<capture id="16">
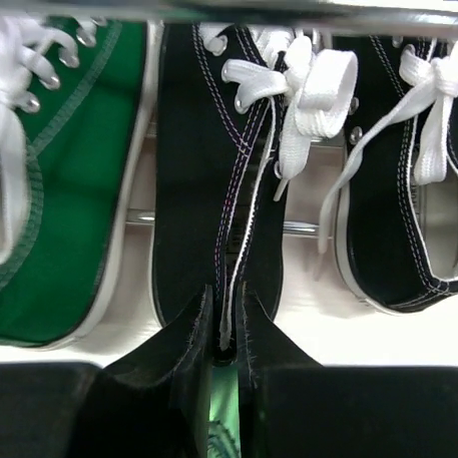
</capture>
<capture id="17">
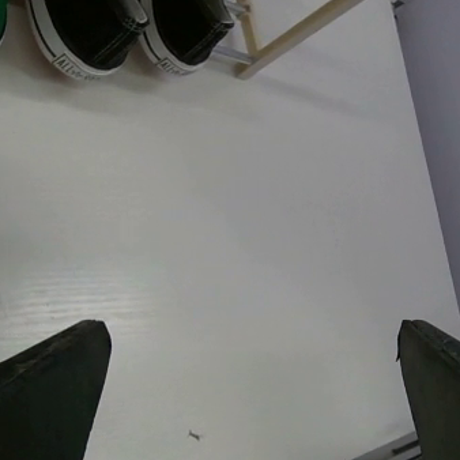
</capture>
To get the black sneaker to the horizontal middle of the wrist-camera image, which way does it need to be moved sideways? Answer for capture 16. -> left
